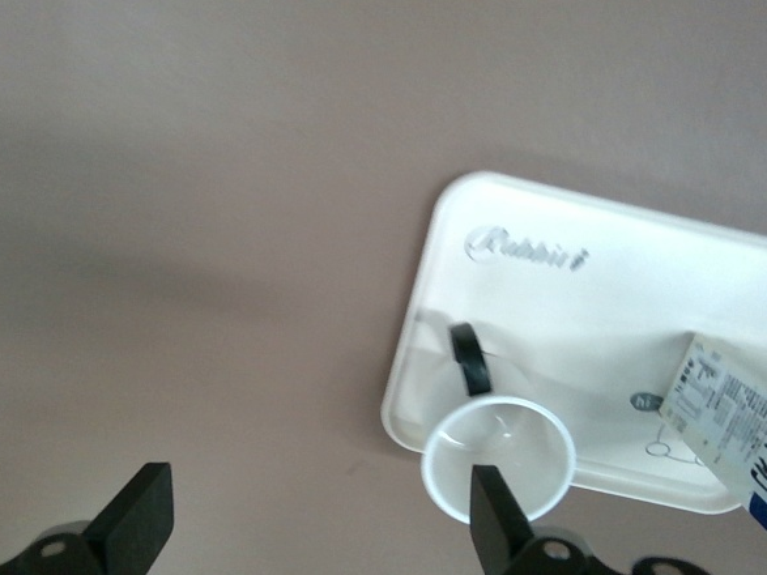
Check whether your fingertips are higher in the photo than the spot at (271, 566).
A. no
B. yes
B. yes
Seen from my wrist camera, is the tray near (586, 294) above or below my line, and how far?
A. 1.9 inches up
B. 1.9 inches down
A. 1.9 inches up
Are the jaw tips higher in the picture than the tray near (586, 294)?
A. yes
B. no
B. no
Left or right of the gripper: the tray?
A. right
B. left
A. right
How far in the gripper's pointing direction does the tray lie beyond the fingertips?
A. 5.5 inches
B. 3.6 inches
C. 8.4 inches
C. 8.4 inches
